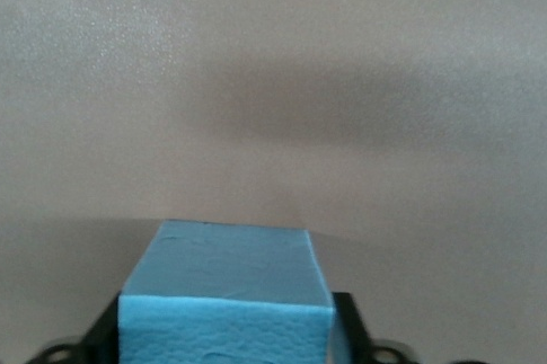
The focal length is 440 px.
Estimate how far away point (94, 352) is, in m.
0.118
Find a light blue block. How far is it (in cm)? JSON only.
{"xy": [227, 304], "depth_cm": 12.3}
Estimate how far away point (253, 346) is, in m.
0.125
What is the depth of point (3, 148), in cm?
17.0
